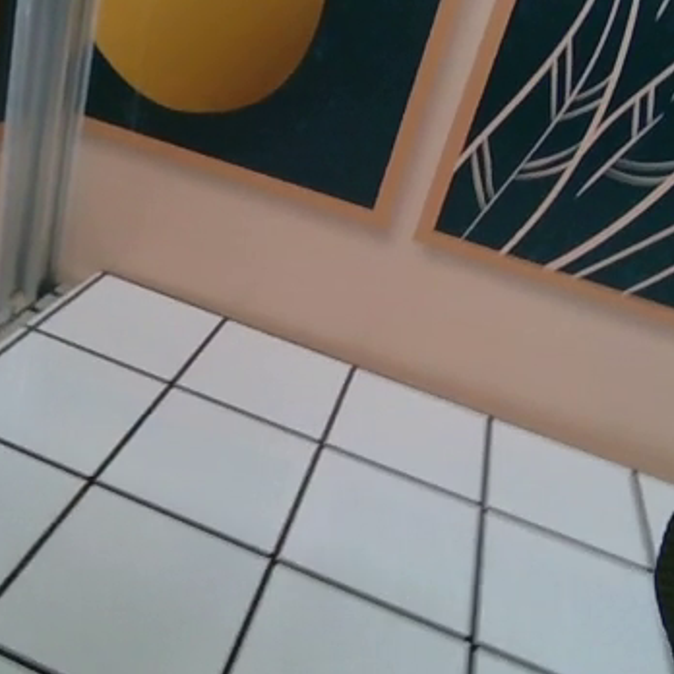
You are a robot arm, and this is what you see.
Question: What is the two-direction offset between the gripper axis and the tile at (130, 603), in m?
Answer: You'd move 0.066 meters to the left and 0.205 meters down.

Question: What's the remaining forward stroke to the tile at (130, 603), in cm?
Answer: Roughly 16.1 centimeters.

